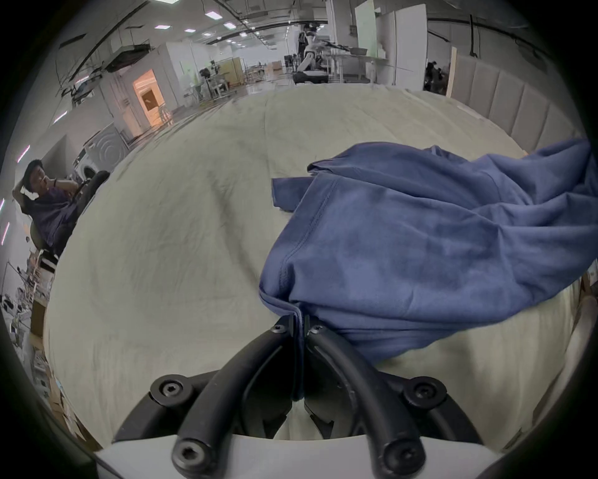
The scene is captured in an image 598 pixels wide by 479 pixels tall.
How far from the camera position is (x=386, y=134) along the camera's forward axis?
239 mm

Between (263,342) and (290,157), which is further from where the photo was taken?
(290,157)

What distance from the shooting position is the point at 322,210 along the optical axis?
0.13m

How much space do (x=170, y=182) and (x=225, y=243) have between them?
201 mm

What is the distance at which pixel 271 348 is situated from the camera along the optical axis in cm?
7.1

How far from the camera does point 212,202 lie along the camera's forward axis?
184mm

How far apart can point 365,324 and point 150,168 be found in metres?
0.51

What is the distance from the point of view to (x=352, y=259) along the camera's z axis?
10.7cm

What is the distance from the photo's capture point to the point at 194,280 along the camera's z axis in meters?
0.13

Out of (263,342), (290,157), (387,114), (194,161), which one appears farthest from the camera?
(387,114)

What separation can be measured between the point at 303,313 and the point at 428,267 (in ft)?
0.28

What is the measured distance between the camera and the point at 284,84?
3.33m

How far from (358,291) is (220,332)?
97mm

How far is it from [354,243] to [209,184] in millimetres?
196

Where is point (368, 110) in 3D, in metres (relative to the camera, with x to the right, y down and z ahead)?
(0.159, -0.300, 0.318)

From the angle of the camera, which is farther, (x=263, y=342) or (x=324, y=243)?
(x=324, y=243)

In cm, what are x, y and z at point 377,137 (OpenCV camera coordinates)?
(12.4, -16.2, 23.2)

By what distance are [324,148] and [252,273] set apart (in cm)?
18.8

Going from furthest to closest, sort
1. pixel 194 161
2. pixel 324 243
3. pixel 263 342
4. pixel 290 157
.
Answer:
pixel 194 161 → pixel 290 157 → pixel 324 243 → pixel 263 342

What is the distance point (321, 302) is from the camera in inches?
3.87

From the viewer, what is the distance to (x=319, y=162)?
6.95 inches

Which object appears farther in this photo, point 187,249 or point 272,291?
point 187,249

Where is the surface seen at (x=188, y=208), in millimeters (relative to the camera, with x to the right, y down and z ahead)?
(-133, -38, 186)
